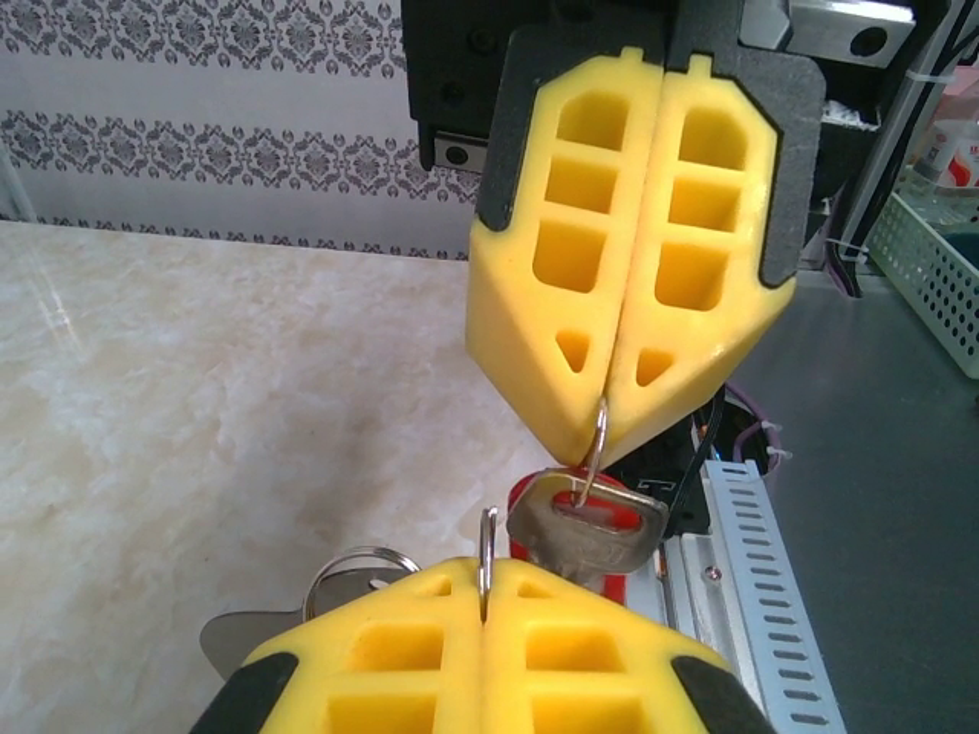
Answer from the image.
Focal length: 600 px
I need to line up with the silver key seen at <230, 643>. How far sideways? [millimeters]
141 millimetres to the left.
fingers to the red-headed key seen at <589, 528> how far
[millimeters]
19 millimetres.
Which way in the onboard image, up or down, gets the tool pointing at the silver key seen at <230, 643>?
Down.
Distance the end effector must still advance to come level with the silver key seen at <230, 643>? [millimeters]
163 millimetres.
